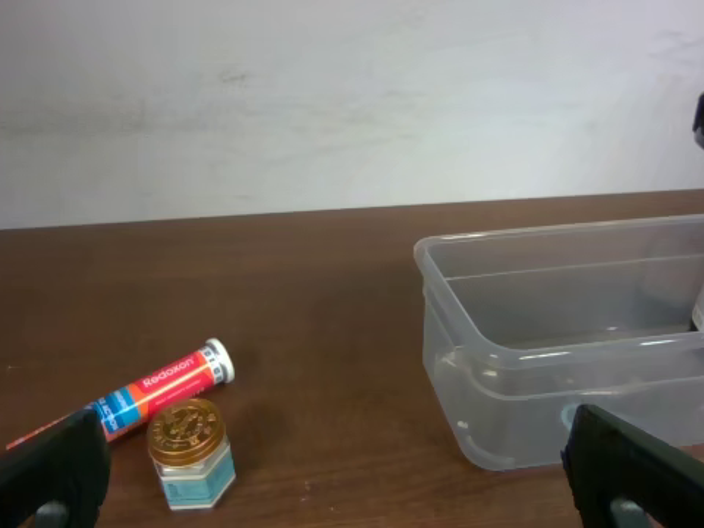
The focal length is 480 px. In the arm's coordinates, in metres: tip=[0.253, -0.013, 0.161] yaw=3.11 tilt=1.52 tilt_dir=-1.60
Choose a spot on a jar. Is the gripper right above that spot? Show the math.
Jar: pixel (188, 445)
Where the gripper would land: below the image
Gap right in the image ≈ -0.078 m
Gap up in the image ≈ 0.101 m
Image right, in the arm's axes = (cos(yaw), sin(yaw)) = (cos(3.11), sin(3.11)) = (-1.000, 0.032)
Image up, in the arm's axes = (-sin(yaw), cos(yaw)) = (-0.032, -1.000)
Move = gap right * image right + gap up * image up = -0.078 * (-1.000, 0.032) + 0.101 * (-0.032, -1.000) = (0.075, -0.103) m
Goal = tip + move = (0.253, -0.013) + (0.075, -0.103) = (0.328, -0.116) m
Length of the move = sqrt(0.075^2 + (-0.103)^2) = 0.127 m
Lined up (within 0.02 m)? 0.127 >= 0.02, so no
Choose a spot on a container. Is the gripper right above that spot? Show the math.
Container: pixel (561, 301)
Where the gripper would land: below the image
Gap right in the image ≈ 0.169 m
Gap up in the image ≈ 0.242 m
Image right, in the arm's axes = (cos(yaw), sin(yaw)) = (cos(3.11), sin(3.11)) = (-1.000, 0.032)
Image up, in the arm's axes = (-sin(yaw), cos(yaw)) = (-0.032, -1.000)
Move = gap right * image right + gap up * image up = 0.169 * (-1.000, 0.032) + 0.242 * (-0.032, -1.000) = (-0.177, -0.237) m
Goal = tip + move = (0.253, -0.013) + (-0.177, -0.237) = (0.076, -0.250) m
Length of the move = sqrt((-0.177)^2 + (-0.237)^2) = 0.296 m
Lined up (within 0.02 m)? 0.296 >= 0.02, so no
